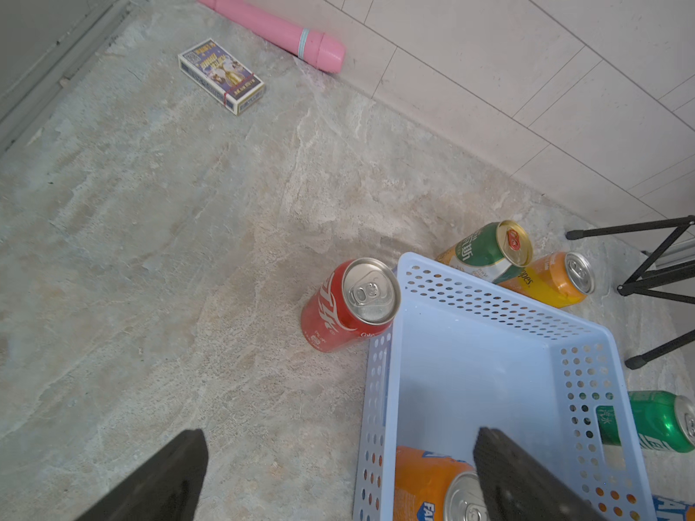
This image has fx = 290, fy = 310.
Q1. For this image, is the spot at pixel <104, 126> less than 20 centimeters away from the camera? Yes or no?
A1. no

Q2. Under 14 centimeters from the camera, the spot at pixel <44, 248>? Yes or no?
A2. no

Q3. I want to know how far the spot at pixel <230, 217> is from the camera. Use centimeters.
A3. 32.5 centimeters

Q4. Give me the difference in range between the spot at pixel <602, 84> and the spot at pixel <529, 479>, the first being farther. Use centimeters.
A4. 39.4 centimeters

